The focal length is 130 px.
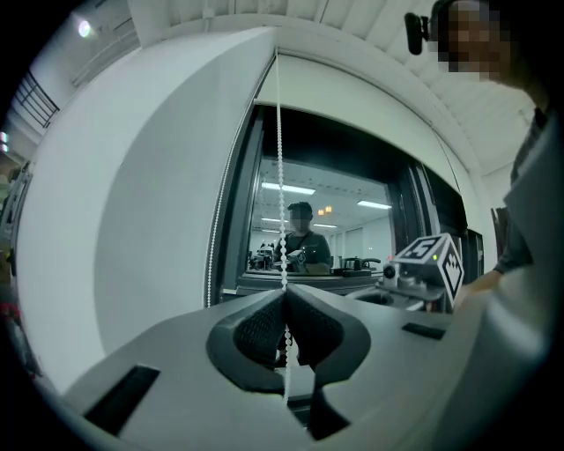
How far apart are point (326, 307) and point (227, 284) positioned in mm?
300

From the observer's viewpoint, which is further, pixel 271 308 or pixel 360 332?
pixel 271 308

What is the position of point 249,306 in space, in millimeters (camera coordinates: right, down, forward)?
(-20, 49, 72)

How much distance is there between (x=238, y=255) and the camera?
0.318m

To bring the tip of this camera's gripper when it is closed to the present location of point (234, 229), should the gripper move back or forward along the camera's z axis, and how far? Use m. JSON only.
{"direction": "forward", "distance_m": 0.221}

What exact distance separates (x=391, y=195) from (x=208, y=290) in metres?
0.958

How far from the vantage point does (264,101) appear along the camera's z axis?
0.383 m

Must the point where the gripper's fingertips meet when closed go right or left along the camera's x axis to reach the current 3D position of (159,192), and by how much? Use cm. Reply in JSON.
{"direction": "left", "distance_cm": 16.0}

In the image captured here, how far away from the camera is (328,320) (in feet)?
0.194

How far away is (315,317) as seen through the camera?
0.226 feet

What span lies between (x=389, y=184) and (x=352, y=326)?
0.925 metres

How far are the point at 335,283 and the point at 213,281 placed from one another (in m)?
0.338

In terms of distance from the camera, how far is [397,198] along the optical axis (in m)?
0.618

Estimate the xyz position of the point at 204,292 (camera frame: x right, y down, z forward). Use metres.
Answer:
(-0.172, 0.150, 0.253)

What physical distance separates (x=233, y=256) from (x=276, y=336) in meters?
0.261

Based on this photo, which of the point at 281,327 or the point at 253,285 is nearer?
the point at 281,327

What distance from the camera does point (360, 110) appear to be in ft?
1.470

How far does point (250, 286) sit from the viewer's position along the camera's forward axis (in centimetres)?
32.4

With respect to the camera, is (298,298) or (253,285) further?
(253,285)

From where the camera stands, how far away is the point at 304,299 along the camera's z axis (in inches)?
3.21

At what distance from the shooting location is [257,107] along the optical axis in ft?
1.418

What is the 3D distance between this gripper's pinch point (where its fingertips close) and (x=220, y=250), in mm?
251

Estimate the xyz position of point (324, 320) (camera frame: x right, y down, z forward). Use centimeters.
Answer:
(2.3, 5.3, 6.2)

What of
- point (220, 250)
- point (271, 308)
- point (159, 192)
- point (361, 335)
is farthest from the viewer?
point (220, 250)

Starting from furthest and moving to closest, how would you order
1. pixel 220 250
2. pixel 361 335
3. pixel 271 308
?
pixel 220 250 → pixel 271 308 → pixel 361 335

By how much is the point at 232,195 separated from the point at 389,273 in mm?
371

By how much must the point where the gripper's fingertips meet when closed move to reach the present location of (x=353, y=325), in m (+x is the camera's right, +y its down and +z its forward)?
(0.025, -0.007, -0.062)
